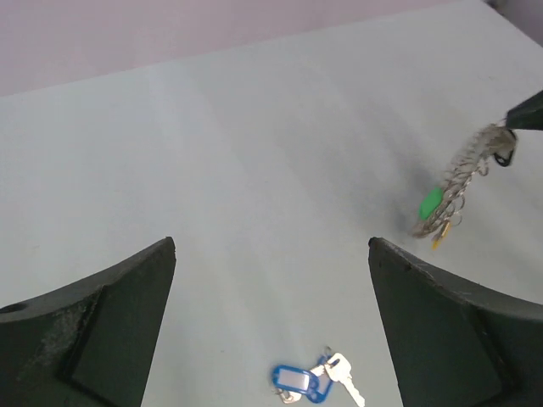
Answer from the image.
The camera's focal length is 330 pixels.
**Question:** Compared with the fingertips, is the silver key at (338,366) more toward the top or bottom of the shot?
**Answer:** Bottom

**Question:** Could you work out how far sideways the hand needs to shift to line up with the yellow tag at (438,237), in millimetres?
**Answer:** Right: 214 mm

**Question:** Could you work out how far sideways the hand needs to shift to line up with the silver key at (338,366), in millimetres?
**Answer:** Right: 68 mm

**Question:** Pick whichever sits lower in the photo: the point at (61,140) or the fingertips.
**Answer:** The fingertips

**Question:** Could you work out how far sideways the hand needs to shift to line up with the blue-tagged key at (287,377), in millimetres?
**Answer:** Right: 15 mm

